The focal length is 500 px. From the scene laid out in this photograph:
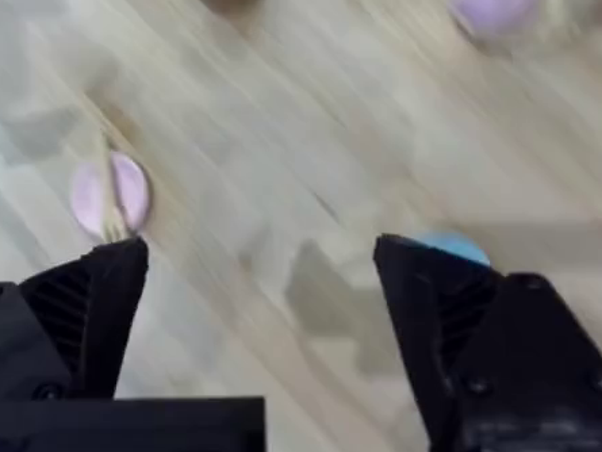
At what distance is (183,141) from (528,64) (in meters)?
0.29

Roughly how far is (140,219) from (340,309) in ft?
0.64

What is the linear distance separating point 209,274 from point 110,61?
22.9 cm

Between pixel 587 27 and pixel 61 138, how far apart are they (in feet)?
1.51

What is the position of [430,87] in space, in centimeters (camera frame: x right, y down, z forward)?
(10.3, -11.1, 40.3)

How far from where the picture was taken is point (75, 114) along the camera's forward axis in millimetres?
469

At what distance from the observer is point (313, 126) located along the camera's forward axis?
0.42m

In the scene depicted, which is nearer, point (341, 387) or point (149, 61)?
point (341, 387)

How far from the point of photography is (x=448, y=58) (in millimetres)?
401

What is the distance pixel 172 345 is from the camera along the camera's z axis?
17.43 inches

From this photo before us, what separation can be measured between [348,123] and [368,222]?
0.08 metres

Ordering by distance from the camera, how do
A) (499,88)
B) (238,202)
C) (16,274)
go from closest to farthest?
(499,88) → (238,202) → (16,274)

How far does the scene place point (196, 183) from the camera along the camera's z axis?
17.36 inches

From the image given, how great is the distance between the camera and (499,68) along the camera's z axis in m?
0.39

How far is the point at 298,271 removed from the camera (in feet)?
1.38

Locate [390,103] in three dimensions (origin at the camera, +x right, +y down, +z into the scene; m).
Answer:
(0.072, -0.100, 0.409)

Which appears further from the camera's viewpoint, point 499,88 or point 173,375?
point 173,375

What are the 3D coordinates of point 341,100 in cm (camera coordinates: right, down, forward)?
(3.3, -10.5, 41.7)

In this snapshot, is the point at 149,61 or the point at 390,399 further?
the point at 149,61

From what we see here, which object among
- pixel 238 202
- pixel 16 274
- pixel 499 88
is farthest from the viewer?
pixel 16 274

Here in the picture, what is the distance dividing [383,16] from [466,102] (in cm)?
9.8

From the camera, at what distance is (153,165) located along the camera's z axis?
45.0 cm

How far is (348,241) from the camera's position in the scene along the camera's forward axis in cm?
41.3
